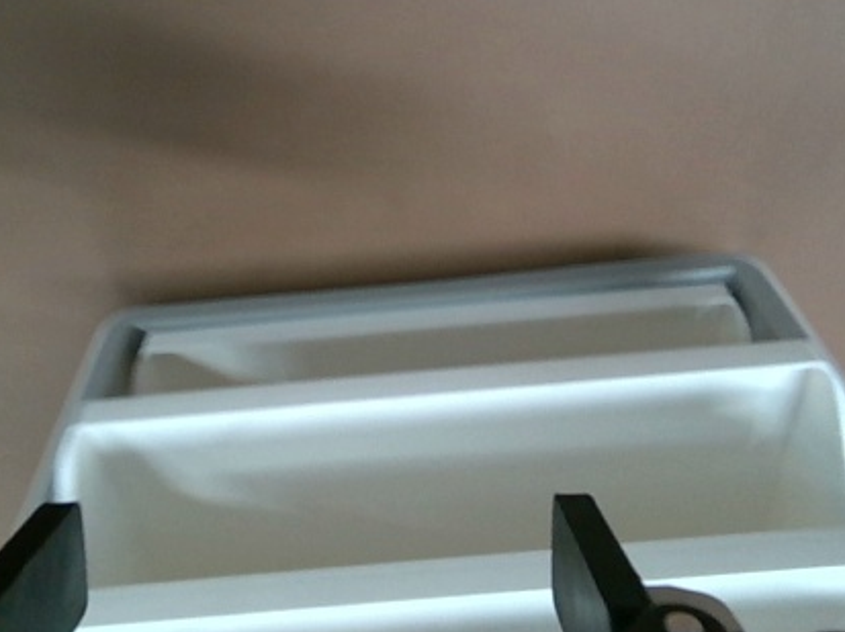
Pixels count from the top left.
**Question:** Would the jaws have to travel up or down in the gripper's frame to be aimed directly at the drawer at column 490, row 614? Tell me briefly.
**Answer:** It's down.

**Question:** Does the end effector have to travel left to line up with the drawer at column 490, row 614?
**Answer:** no

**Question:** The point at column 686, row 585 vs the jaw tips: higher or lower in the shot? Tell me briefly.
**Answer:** In the shot, the point at column 686, row 585 appears lower than the jaw tips.

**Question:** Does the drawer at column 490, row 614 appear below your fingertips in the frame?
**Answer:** Yes.

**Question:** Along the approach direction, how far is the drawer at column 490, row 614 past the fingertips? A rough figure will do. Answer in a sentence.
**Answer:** In the gripper's forward direction, the gap from the tips to the drawer at column 490, row 614 measures 0.04m.

